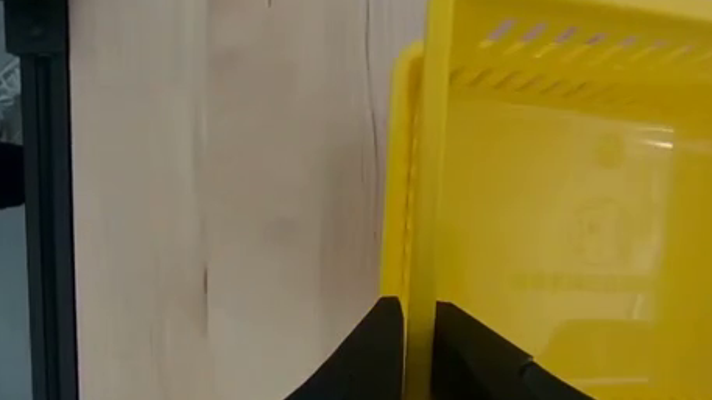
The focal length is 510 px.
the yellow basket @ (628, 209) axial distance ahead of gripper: 6.9 cm
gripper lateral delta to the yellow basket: right by 7.8 cm
